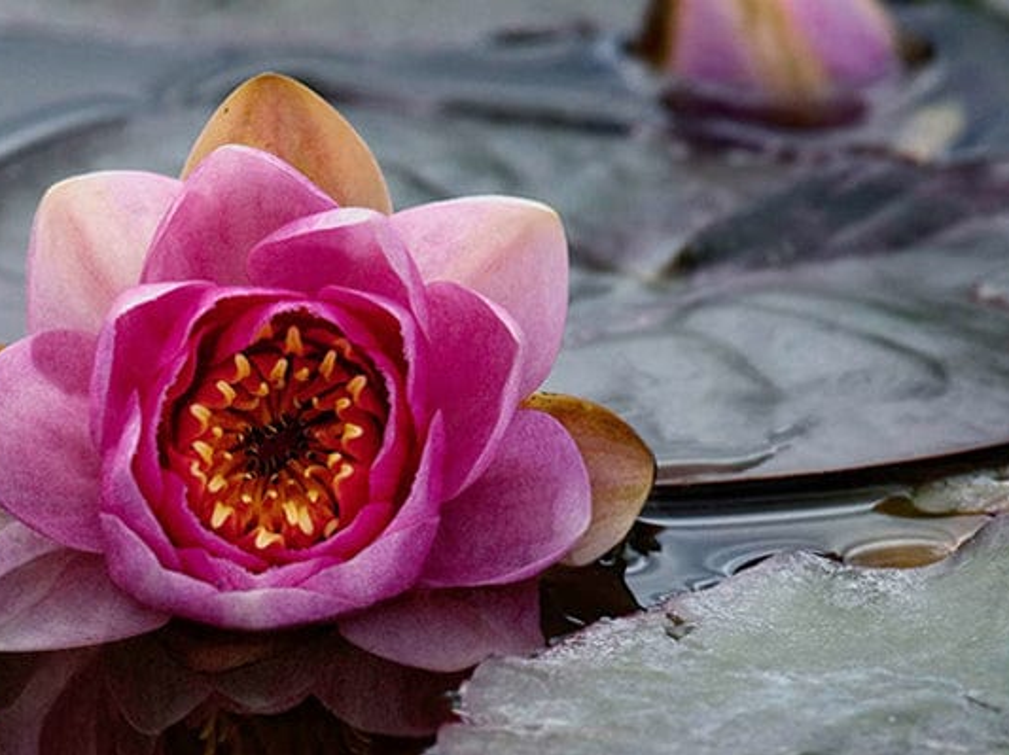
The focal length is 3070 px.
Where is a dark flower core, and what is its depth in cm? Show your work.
Location: (279, 438)
Opposite edges: (220, 536), (339, 333)
Span in the image = sqrt((339 - 220)^2 + (536 - 333)^2) = 235 px
Real span ≈ 3.2 cm
Depth = focal length * real span / span in the image = 3070 * 3.2 / 235 = 41.8 cm
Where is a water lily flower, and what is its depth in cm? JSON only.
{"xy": [271, 409], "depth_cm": 42.5}
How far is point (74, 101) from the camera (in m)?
0.605
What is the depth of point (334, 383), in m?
0.428
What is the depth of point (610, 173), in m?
0.570
